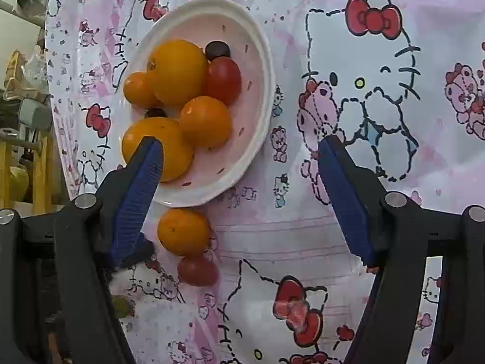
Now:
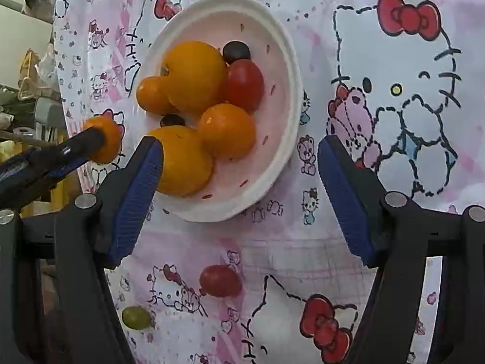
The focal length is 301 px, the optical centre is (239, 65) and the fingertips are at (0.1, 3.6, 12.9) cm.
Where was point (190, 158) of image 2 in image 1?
[171, 148]
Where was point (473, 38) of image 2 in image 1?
[433, 37]
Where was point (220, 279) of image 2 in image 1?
[198, 268]
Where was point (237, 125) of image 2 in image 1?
[216, 117]
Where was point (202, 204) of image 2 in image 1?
[182, 191]
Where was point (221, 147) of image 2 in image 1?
[200, 138]
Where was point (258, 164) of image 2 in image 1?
[234, 153]
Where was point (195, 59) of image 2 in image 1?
[179, 57]
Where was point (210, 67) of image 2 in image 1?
[192, 64]
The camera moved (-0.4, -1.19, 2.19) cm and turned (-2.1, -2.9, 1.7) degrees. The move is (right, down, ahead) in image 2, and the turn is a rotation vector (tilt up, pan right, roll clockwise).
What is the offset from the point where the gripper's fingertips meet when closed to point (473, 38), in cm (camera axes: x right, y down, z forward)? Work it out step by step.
In image 1: (433, 37)
Lens distortion: noticeable, but triangulation still works here
Without the rotation = (433, 37) rotated by (2.1, 2.9, -1.7) degrees = (455, 18)
Disparity in y = 18 - 38 = -20 px
Pixels from centre = 18 - 65 = -47 px
Depth = (focal length × move down - pixels from centre × move ahead) / disparity = (301 × (-1.19) - (-47) × 2.19) / (-20) = (-358.19 - (-102.93)) / (-20) = -255.26 / (-20) = 12.8 cm
Right of the camera ≈ 12.9 cm
Down from the camera ≈ -1.5 cm
Offset = (right, down, depth) - fingertips = (12.9, -1.5, 12.8) - (0.1, 3.6, 12.9) = (12.8, -5.1, -0.1) cm
Is that point where the fingertips would close? no
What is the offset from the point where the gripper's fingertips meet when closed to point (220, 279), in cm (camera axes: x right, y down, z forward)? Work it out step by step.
In image 1: (198, 268)
Lens distortion: too large to triangulate
Depth ≈ 19.2 cm
Right of the camera ≈ -1.5 cm
Down from the camera ≈ 16.7 cm
Offset = (right, down, depth) - fingertips = (-1.5, 16.7, 19.2) - (0.1, 3.6, 12.9) = (-1.6, 13.1, 6.3) cm
Is that point where the fingertips would close? no
